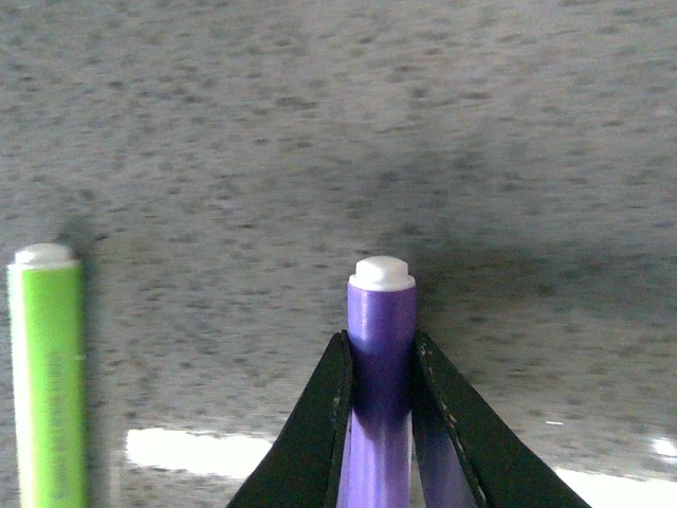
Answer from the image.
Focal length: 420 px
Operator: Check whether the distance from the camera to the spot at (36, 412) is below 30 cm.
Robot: Yes.
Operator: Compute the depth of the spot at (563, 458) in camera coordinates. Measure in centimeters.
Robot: 9.8
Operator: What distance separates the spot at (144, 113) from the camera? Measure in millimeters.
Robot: 113
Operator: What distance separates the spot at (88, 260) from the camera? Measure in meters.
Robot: 0.121
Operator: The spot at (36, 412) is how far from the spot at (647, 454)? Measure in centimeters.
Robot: 15.5
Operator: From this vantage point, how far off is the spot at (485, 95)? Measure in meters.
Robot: 0.094
